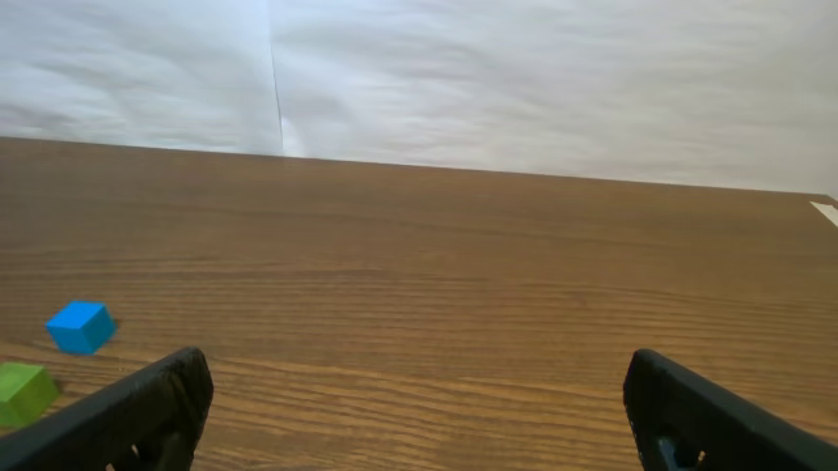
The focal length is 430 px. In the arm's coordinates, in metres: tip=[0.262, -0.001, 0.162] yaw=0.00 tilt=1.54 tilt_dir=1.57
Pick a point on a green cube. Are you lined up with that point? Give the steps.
Green cube: at (24, 391)
Going straight down, the gripper lands: below the image
Offset right in the image ≈ -0.231 m
Offset up in the image ≈ 0.099 m
Image right, in the arm's axes = (cos(yaw), sin(yaw)) = (cos(0.00), sin(0.00)) = (1.000, 0.000)
Image up, in the arm's axes = (-sin(yaw), cos(yaw)) = (0.000, 1.000)
Move = offset right * image right + offset up * image up = -0.231 * (1.000, 0.000) + 0.099 * (0.000, 1.000) = (-0.231, 0.099) m
New position = tip + move = (0.262, -0.001) + (-0.231, 0.099) = (0.031, 0.098) m
Distance to move = sqrt((-0.231)^2 + 0.099^2) = 0.251 m
Lined up (within 0.02 m)? 0.251 >= 0.02, so no
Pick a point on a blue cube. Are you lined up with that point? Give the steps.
Blue cube: at (79, 325)
Going straight down, the gripper lands: below the image
Offset right in the image ≈ -0.239 m
Offset up in the image ≈ 0.156 m
Image right, in the arm's axes = (cos(yaw), sin(yaw)) = (cos(0.00), sin(0.00)) = (1.000, 0.000)
Image up, in the arm's axes = (-sin(yaw), cos(yaw)) = (0.000, 1.000)
Move = offset right * image right + offset up * image up = -0.239 * (1.000, 0.000) + 0.156 * (0.000, 1.000) = (-0.239, 0.156) m
New position = tip + move = (0.262, -0.001) + (-0.239, 0.156) = (0.023, 0.155) m
Distance to move = sqrt((-0.239)^2 + 0.156^2) = 0.285 m
Lined up (within 0.02 m)? 0.285 >= 0.02, so no
